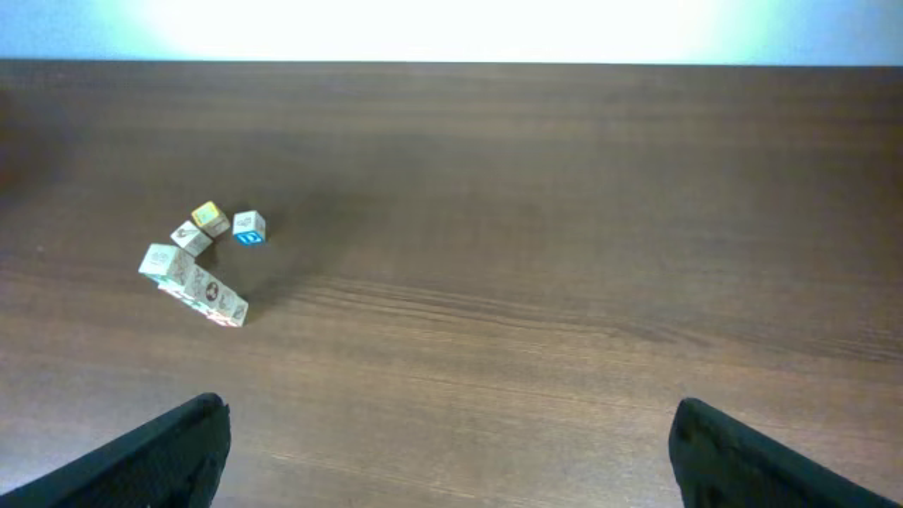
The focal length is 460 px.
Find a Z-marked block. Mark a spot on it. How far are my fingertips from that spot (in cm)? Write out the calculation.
Where the fingertips would meet: at (446, 420), depth ≈ 9.5 cm
Z-marked block: at (167, 263), depth ≈ 42.6 cm
Ahead = object depth - fingertip depth = 42.6 - 9.5 = 33.1 cm
Right of the fingertips ≈ -26.2 cm
Down from the fingertips ≈ -2.5 cm
Straight-line distance = √(ahead² + right² + down²) = √(33.1² + (-26.2)² + (-2.5)²) = 42.3 cm
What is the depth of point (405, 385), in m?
0.50
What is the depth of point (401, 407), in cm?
49.2
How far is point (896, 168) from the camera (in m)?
0.56
